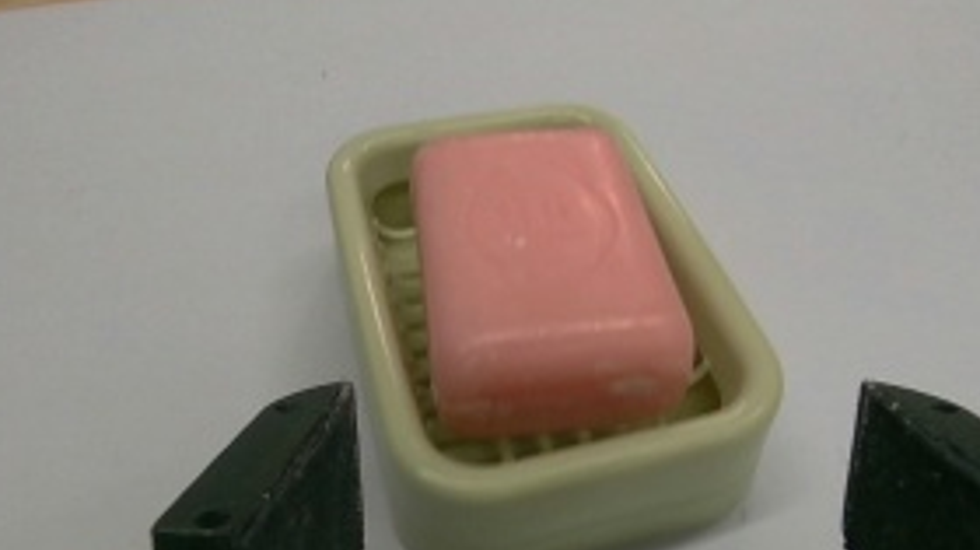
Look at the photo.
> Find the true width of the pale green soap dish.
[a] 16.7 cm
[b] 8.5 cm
[b]
